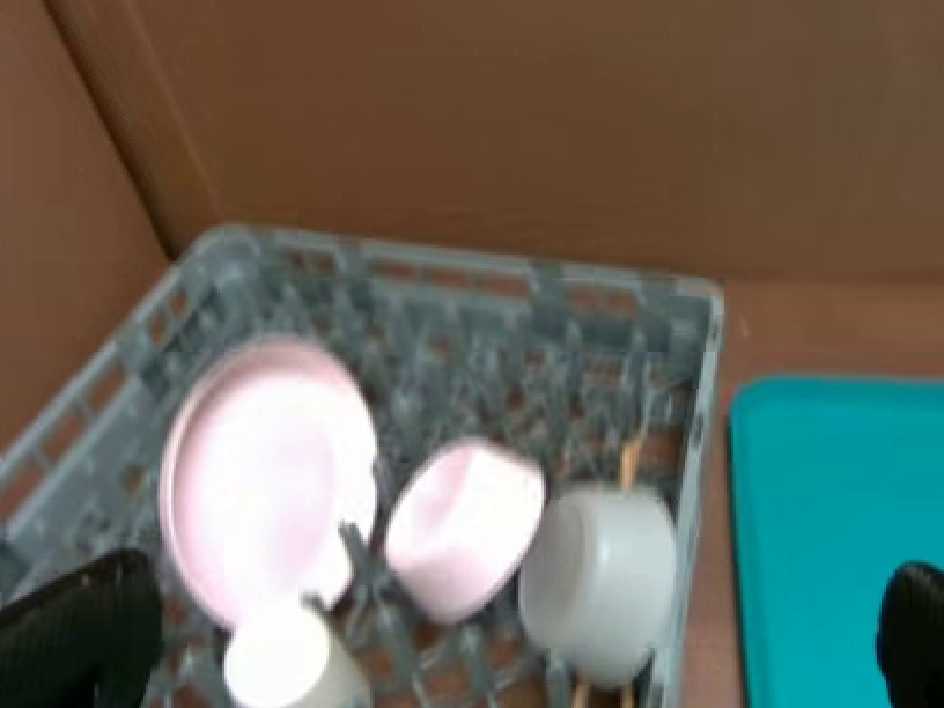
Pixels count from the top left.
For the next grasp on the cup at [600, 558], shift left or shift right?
right

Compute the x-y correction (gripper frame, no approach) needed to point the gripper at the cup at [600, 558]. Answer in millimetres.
right: 42 and down: 226

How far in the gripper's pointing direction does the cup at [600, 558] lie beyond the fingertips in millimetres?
247

